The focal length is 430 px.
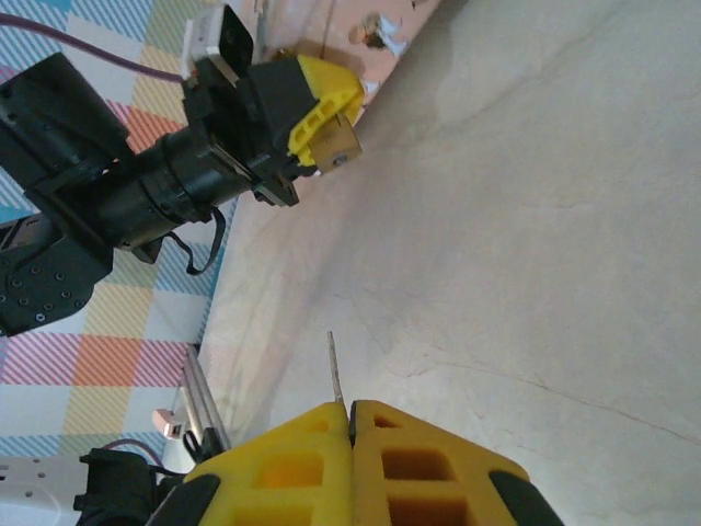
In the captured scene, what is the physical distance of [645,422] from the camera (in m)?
0.151

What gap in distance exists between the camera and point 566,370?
6.99 inches

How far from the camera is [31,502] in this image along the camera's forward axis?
34.8cm

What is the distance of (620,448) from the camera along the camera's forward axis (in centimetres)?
15.6

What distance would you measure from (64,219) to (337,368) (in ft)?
0.684

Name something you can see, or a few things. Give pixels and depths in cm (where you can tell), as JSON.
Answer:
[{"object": "padlock", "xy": [335, 143], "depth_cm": 26.5}, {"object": "key", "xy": [335, 372]}]

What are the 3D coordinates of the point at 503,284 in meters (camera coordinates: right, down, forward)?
(0.078, 0.010, 0.212)

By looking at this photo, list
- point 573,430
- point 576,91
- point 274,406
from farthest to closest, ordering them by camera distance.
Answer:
point 274,406, point 576,91, point 573,430

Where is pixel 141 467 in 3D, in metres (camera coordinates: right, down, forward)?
(-0.205, 0.204, 0.429)

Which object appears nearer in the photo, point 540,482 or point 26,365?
point 540,482

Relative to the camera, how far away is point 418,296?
26.3 centimetres

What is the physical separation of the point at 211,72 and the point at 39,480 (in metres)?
0.366

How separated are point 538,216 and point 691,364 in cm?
8.5

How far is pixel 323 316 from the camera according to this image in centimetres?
35.8

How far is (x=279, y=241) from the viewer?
46.8 cm

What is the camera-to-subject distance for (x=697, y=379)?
0.461 feet

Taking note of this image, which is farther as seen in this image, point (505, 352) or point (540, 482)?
point (505, 352)

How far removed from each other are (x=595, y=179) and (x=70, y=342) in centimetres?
72.5
